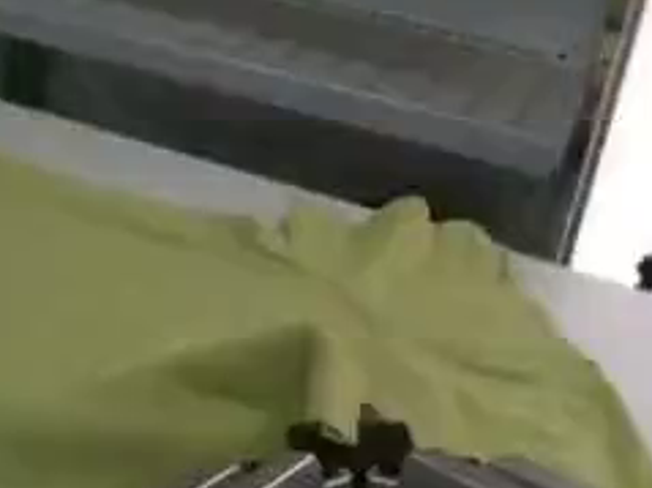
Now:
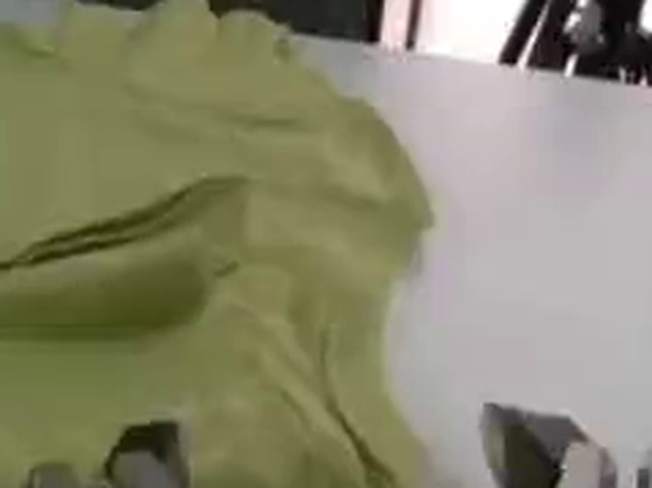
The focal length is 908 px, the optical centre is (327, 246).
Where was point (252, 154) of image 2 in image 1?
[480, 405]
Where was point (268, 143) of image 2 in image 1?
[496, 393]
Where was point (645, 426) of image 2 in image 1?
out of view
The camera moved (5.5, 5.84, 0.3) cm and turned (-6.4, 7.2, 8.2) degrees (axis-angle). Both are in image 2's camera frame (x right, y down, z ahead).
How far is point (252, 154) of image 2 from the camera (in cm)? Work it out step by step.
In image 1: (480, 405)
Lens distortion: small
Without the rotation = (480, 405) rotated by (6.4, -7.2, -8.2) degrees = (377, 286)
Shift in y = 286 - 154 = 132 px
Pixels from centre = 286 - 246 = 40 px
Depth = (focal length * move down - pixels from centre * move ahead) / shift = (908 * 5.84 - 40 * 0.3) / 132 = (5302.72 - 12) / 132 = 5290.72 / 132 = 40.1 cm
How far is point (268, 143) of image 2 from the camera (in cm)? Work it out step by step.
In image 1: (496, 393)
Lens distortion: small
Without the rotation = (496, 393) rotated by (6.4, -7.2, -8.2) degrees = (391, 272)
Shift in y = 272 - 143 = 129 px
Pixels from centre = 272 - 246 = 26 px
Depth = (focal length * move down - pixels from centre * move ahead) / shift = (908 * 5.84 - 26 * 0.3) / 129 = (5302.72 - 7.8) / 129 = 5294.92 / 129 = 41.0 cm
